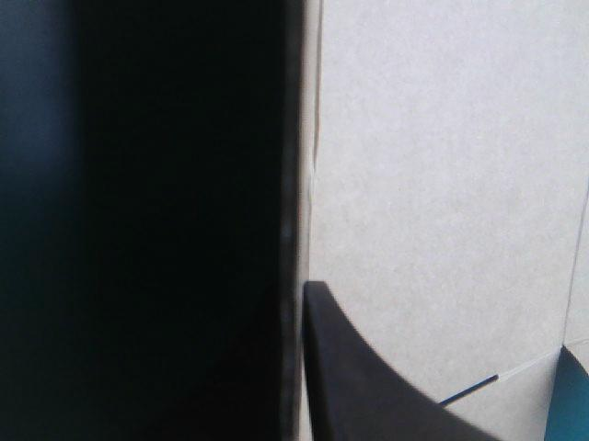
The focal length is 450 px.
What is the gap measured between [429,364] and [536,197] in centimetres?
9.1

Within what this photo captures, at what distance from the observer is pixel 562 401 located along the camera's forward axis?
10.34 inches

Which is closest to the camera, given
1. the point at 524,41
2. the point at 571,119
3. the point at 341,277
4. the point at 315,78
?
the point at 315,78

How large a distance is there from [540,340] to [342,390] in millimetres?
217

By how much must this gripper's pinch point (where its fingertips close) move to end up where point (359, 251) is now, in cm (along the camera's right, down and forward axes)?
(2.3, -1.3, 4.0)

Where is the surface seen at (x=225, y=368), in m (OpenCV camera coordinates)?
(-0.011, 0.029, 0.078)

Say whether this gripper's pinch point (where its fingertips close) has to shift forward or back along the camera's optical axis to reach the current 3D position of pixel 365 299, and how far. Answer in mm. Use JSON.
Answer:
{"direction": "forward", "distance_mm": 47}

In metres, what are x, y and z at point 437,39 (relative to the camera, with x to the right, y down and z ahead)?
(0.050, -0.055, 0.158)

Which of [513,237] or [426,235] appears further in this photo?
[513,237]

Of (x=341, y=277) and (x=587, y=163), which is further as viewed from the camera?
(x=587, y=163)

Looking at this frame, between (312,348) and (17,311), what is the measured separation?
7.2 cm

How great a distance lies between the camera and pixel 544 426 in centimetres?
26.9

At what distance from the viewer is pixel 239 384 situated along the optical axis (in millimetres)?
73

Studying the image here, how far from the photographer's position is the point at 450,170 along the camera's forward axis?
0.579 feet

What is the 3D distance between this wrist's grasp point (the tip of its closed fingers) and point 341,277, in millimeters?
42

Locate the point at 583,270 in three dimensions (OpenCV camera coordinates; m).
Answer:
(0.161, 0.040, 0.252)

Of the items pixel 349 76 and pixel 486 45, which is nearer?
pixel 349 76

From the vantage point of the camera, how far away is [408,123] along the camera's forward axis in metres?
0.159

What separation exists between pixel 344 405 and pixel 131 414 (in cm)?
8.8

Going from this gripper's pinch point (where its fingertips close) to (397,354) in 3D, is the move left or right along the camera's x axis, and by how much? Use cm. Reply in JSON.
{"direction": "right", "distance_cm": 4.1}

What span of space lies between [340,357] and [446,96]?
4.65 inches

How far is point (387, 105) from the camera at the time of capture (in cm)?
15.2

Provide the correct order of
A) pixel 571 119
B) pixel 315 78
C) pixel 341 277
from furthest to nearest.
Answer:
pixel 571 119
pixel 341 277
pixel 315 78

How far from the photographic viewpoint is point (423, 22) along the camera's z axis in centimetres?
15.3

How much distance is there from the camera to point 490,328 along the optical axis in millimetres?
215

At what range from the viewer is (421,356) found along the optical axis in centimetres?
19.2

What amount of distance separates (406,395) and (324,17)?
10.4 centimetres
